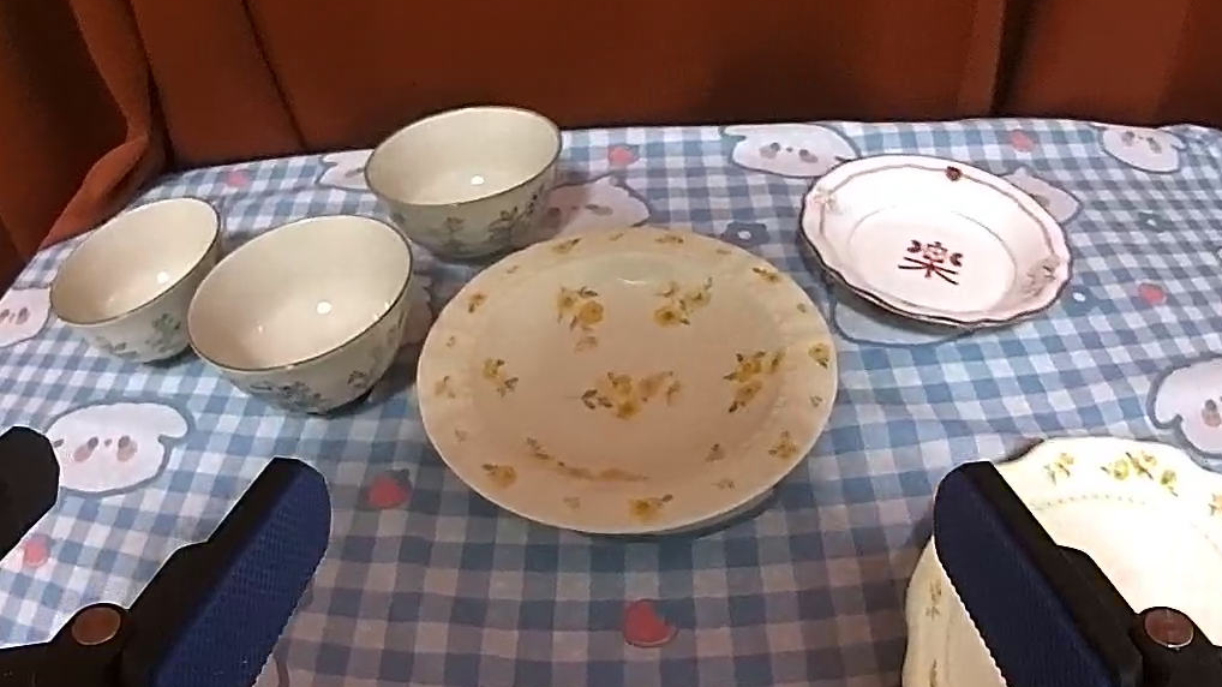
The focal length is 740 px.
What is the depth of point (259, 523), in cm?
8.4
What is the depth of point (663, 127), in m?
0.581
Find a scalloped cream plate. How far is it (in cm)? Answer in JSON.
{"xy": [1176, 537], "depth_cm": 25.5}
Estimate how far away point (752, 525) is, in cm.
31.2
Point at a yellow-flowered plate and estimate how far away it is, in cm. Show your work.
Location: (636, 380)
Opposite edges: (418, 381), (836, 381)
Size in pixels = 836 - 418 = 418 px
Physical size: about 19.8 cm
Depth = focal length * physical size / size in pixels = 740 * 19.8 / 418 = 35.1 cm
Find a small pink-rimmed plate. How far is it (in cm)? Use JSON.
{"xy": [930, 239], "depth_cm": 45.6}
